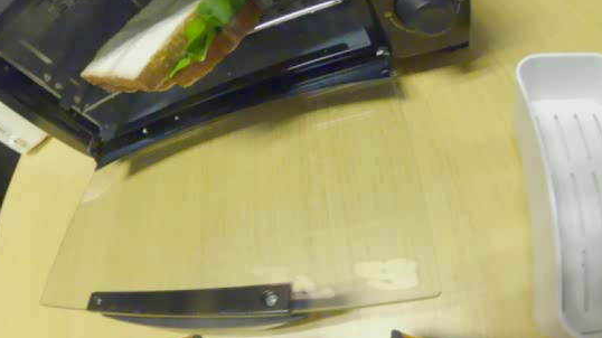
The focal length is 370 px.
### Is the sandwich seen at <171, 38> in excess of 10 cm from the lens?
A) No
B) Yes
B

### How far is the spot at <298, 87> from me, looking through this camera?
A) 51 cm
B) 26 cm
B

### Of the two, the spot at <95, 268> and the spot at <546, 65>, which is closest to the camera?
A) the spot at <95, 268>
B) the spot at <546, 65>
B

